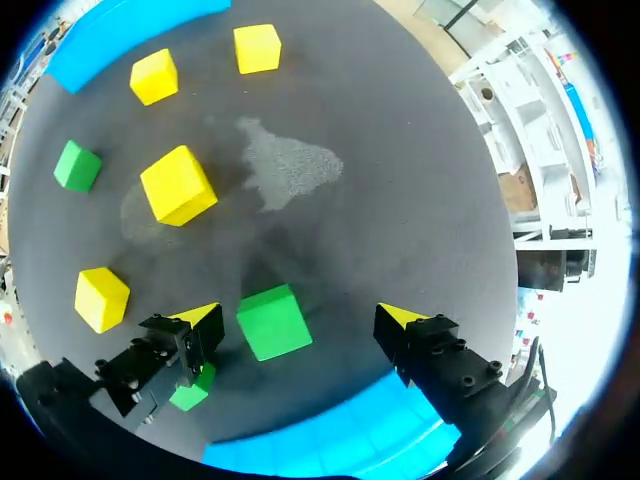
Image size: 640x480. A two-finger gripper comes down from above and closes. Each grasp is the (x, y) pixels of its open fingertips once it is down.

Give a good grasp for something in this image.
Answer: [[153, 214], [224, 167]]

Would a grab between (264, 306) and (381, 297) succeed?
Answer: No

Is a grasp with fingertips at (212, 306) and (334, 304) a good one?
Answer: Yes

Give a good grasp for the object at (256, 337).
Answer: [[233, 327], [317, 298]]

